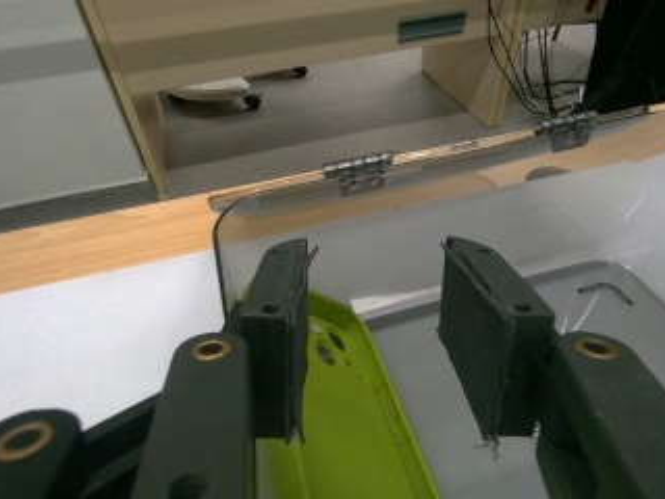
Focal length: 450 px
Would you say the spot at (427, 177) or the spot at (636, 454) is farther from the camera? The spot at (427, 177) lies farther out.
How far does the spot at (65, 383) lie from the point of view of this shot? 9.2 in.
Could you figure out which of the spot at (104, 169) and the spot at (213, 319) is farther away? The spot at (104, 169), it's more distant.
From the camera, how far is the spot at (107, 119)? 48.5 in.
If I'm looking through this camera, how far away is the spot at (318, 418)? That's 6.5 in.
